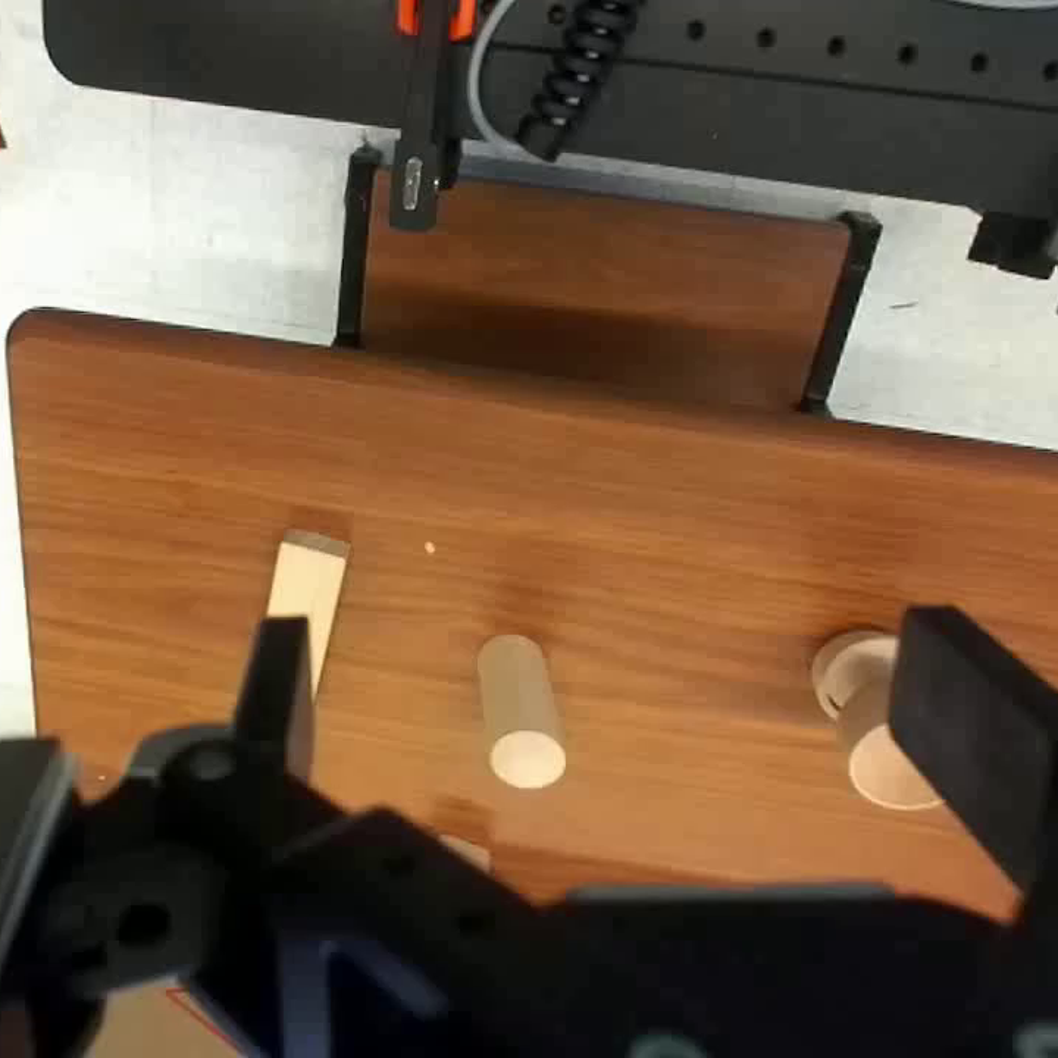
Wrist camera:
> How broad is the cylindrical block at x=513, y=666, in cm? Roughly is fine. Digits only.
3
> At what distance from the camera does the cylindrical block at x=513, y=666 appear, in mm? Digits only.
478
